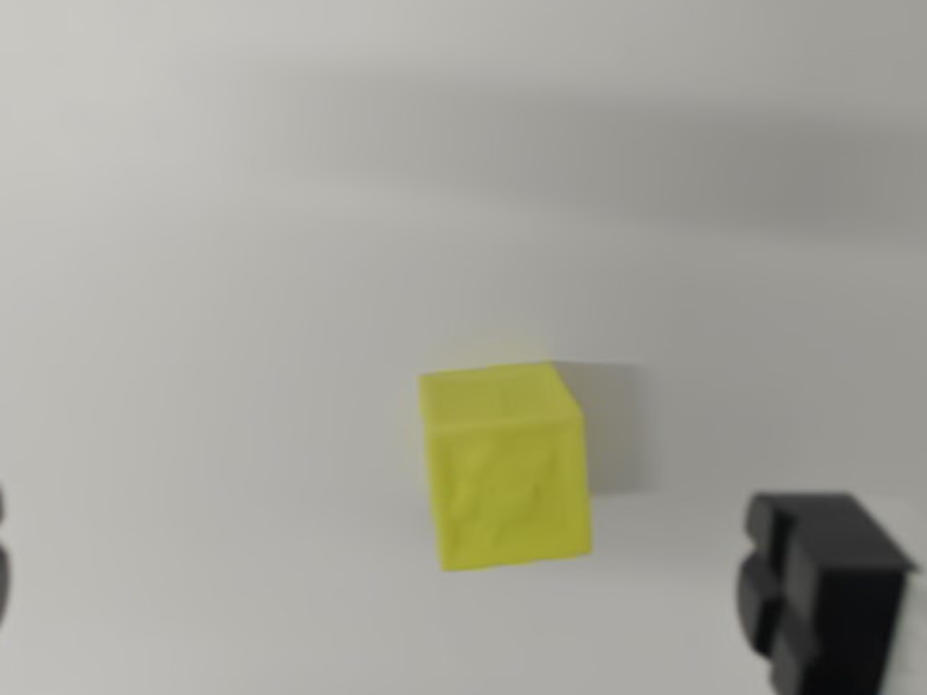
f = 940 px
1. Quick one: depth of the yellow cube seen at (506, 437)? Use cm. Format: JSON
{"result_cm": 32.1}
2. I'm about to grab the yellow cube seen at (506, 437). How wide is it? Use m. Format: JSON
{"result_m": 0.053}
